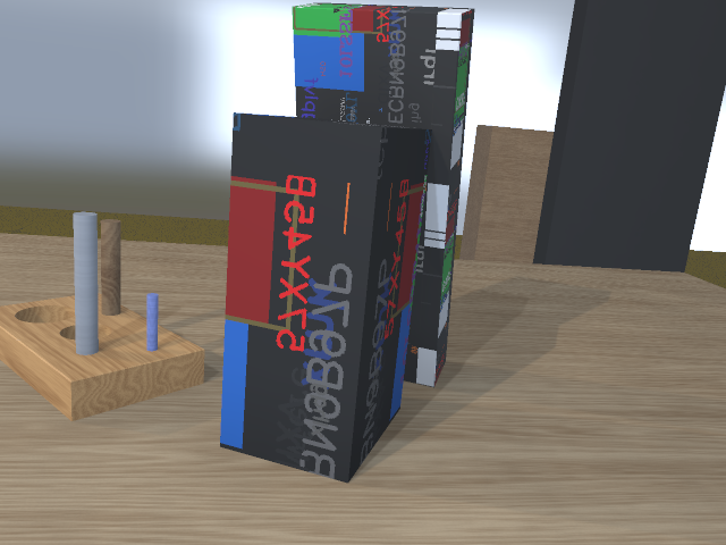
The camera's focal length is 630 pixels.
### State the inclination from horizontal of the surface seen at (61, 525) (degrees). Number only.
0

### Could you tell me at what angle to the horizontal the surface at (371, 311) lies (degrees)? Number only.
90

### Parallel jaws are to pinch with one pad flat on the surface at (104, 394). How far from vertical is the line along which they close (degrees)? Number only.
90

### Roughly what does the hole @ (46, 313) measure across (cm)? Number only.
3

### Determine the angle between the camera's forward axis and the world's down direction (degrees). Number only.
76

